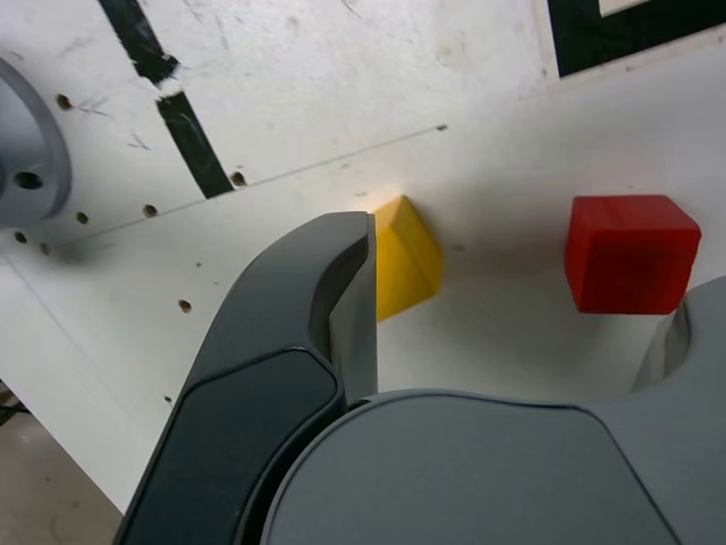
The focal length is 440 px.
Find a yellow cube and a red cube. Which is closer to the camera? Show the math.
Yellow cube: pixel (407, 258), depth ≈ 19.9 cm
Red cube: pixel (630, 251), depth ≈ 17.6 cm
Depths: 17.6 < 19.9
Answer: red cube
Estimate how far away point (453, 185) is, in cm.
21.6
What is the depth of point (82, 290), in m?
0.310
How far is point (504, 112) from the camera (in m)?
0.195
